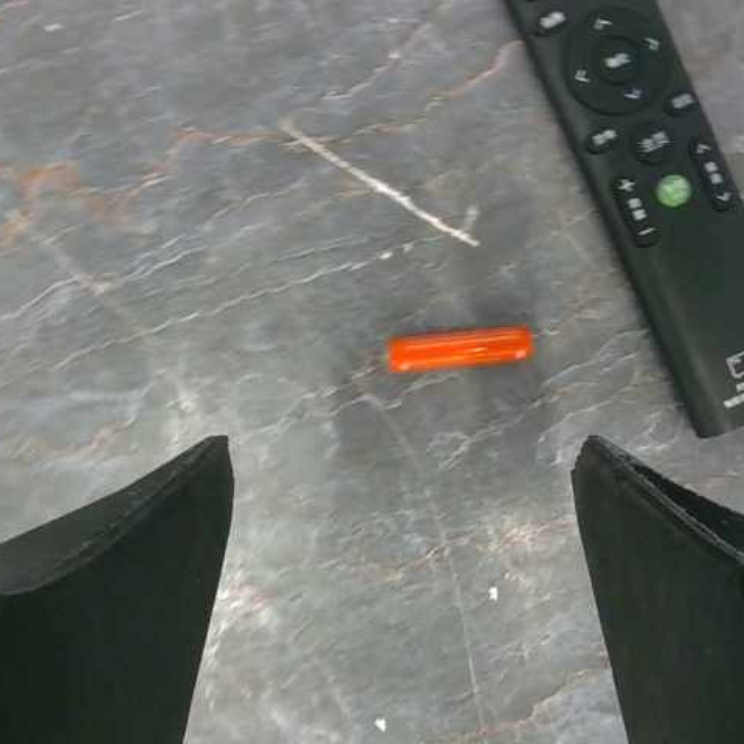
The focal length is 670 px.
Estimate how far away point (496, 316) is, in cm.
20.7
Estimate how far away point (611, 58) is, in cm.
18.8
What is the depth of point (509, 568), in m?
0.21
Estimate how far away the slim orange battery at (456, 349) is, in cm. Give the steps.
Actual size ≈ 4.2 cm
Endpoints: (390, 356), (532, 342)
Size in pixels = sqrt((532 - 390)^2 + (356 - 342)^2) = 143 px
Depth = focal length * actual size / size in pixels = 670 * 4.2 / 143 = 19.7 cm
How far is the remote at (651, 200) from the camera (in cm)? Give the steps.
Actual size ≈ 3.8 cm
Endpoints: (604, 222), (728, 167)
Size in pixels = sqrt((728 - 604)^2 + (222 - 167)^2) = 136 px
Depth = focal length * actual size / size in pixels = 670 * 3.8 / 136 = 18.7 cm
